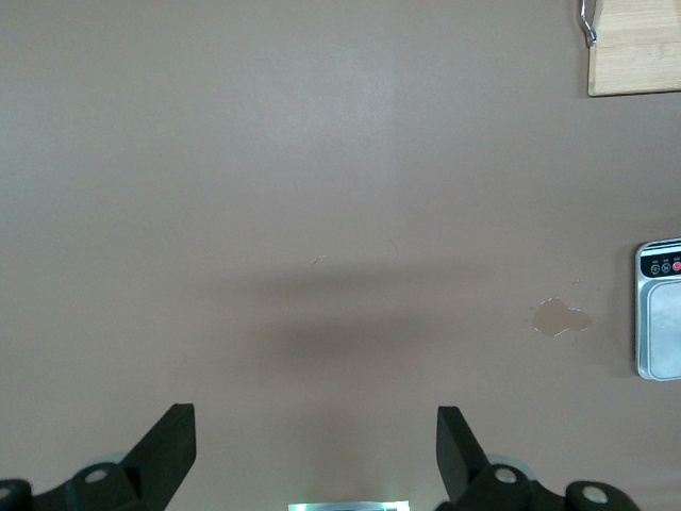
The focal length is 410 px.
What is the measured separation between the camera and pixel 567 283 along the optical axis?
1.927ft

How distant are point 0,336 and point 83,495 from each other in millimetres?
686

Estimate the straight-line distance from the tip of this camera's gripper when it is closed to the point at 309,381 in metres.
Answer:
0.474

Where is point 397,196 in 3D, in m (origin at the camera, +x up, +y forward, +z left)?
(0.088, 0.567, -0.074)

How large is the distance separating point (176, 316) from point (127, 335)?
0.270 ft

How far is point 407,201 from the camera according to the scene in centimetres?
56.8

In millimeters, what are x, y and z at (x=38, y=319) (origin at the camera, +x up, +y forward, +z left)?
(-89, 607, 453)

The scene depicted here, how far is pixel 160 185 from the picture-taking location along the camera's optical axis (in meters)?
0.568

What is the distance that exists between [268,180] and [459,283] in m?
0.304

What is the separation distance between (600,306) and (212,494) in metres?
0.666

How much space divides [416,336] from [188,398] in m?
0.359

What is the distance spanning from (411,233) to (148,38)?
432 mm

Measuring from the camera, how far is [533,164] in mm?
556

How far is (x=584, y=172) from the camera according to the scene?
0.557m

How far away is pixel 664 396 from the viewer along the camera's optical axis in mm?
618

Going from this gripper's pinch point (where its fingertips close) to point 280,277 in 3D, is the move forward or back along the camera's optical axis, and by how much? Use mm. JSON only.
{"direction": "forward", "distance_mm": 426}

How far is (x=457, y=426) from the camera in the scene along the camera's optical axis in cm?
13.1

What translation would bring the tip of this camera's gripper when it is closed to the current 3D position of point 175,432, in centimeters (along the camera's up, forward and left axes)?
(0.6, -3.0, 4.5)

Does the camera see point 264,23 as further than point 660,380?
No

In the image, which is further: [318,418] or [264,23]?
[318,418]

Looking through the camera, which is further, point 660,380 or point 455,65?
point 660,380

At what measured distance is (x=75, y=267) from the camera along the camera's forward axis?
0.591 m

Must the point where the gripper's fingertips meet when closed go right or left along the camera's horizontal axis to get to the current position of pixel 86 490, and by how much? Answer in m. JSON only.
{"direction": "left", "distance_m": 0.053}

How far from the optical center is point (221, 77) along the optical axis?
1.771 ft

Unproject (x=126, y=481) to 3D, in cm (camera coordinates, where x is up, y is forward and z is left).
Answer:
(-5.8, 10.7, 5.7)
